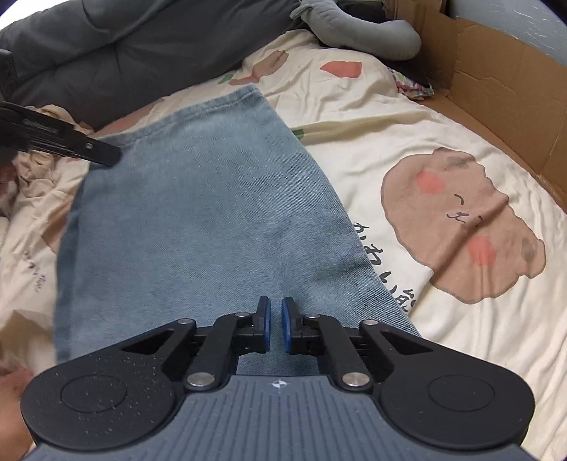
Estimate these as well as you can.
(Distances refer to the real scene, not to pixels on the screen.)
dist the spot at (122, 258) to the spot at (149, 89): 52.3 cm
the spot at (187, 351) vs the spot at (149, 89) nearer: the spot at (187, 351)
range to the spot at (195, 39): 45.4 cm
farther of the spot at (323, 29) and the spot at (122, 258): the spot at (323, 29)
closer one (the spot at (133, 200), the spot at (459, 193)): the spot at (133, 200)
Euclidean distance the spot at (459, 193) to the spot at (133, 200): 33.8 cm
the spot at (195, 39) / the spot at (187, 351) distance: 64.8 cm
